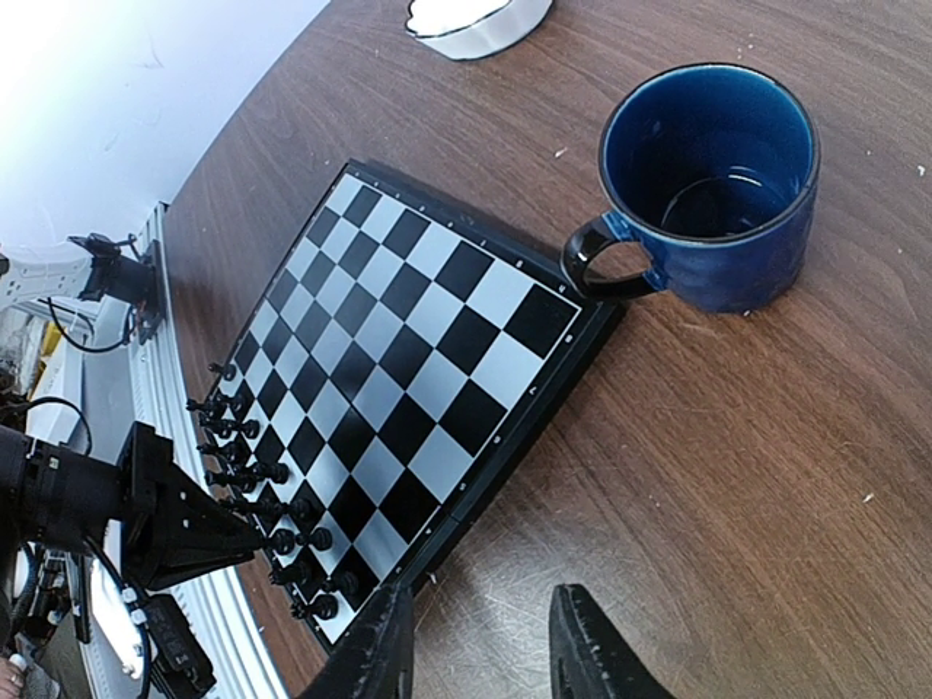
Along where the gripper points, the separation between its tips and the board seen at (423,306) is 22.6 cm.
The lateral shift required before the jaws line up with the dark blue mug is 12.3 cm to the right.
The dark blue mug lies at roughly 22.7 cm from the camera.
